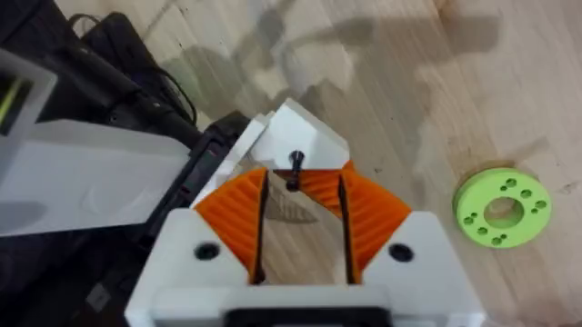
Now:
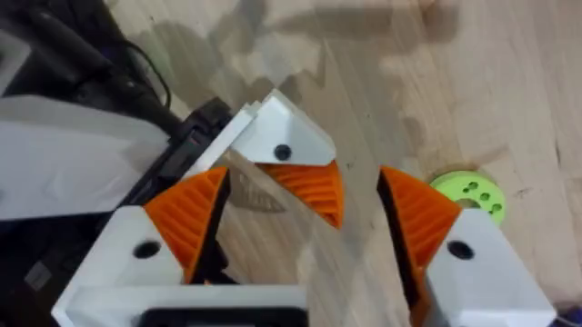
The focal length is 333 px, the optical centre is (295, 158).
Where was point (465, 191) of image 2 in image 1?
[502, 189]
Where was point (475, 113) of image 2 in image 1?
[505, 107]
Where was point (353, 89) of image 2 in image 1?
[375, 94]
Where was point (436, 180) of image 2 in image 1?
[470, 179]
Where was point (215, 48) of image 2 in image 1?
[239, 67]
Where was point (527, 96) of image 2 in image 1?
[562, 85]
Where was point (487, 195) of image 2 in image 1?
[529, 192]
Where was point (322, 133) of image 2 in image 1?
[339, 135]
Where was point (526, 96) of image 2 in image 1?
[560, 85]
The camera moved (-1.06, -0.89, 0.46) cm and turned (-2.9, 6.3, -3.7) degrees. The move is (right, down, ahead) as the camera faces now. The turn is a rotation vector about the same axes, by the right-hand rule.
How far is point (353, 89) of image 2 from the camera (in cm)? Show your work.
Match in image 1: (375, 94)
Lens distortion: small
Without the rotation = (375, 94) rotated by (2.9, -6.3, 3.7) degrees = (342, 82)
Disparity in x = 342 − 353 = -11 px
Pixels from centre = 342 − 295 = 47 px
Depth = (focal length × move right − pixels from centre × move ahead) ÷ disparity = (333 × (-1.06) − 47 × 0.46) ÷ (-11) = (-352.98 − 21.62) ÷ (-11) = -374.6 ÷ (-11) = 34.1 cm
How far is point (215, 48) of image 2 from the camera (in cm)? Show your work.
Match in image 1: (239, 67)
Lens distortion: small
Without the rotation = (239, 67) rotated by (2.9, -6.3, 3.7) degrees = (206, 41)
Disparity in x = 206 − 215 = -9 px, too small to triangulate
Depth ≈ 34.6 cm
